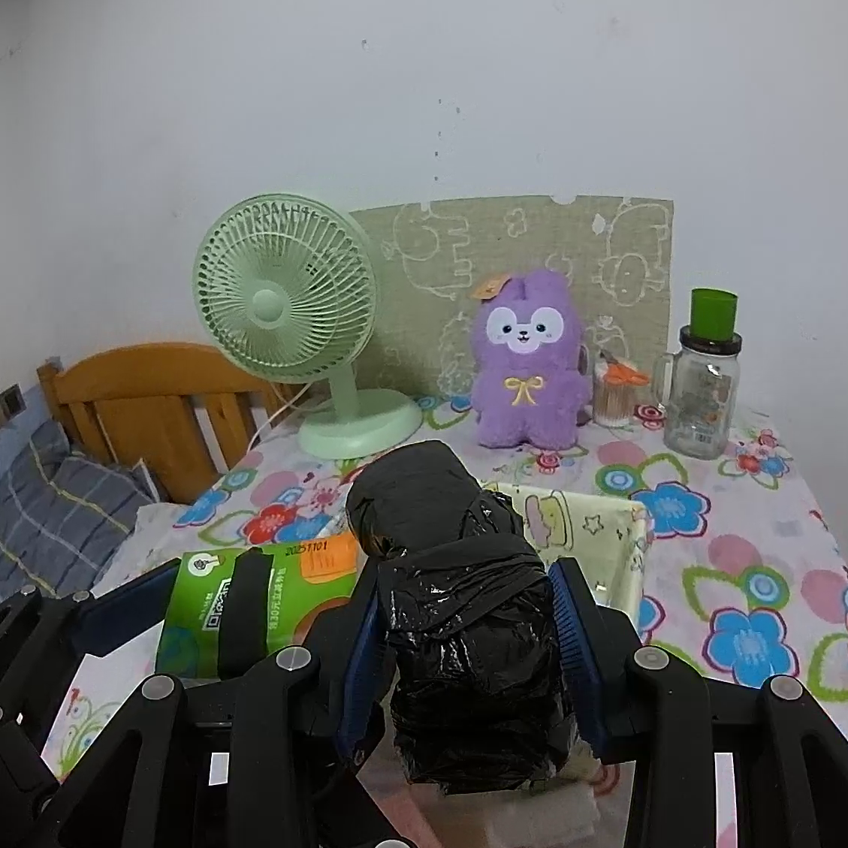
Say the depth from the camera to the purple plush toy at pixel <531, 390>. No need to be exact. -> 51 cm
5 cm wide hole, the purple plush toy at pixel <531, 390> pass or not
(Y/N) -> N
